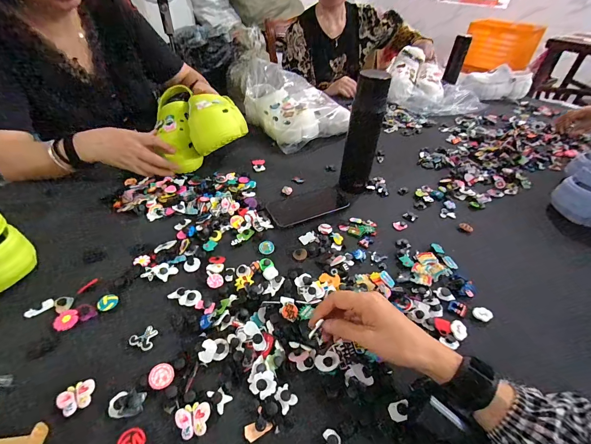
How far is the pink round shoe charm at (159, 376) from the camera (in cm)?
33.3
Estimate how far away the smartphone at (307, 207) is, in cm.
59.3
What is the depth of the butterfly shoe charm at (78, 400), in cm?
31.4
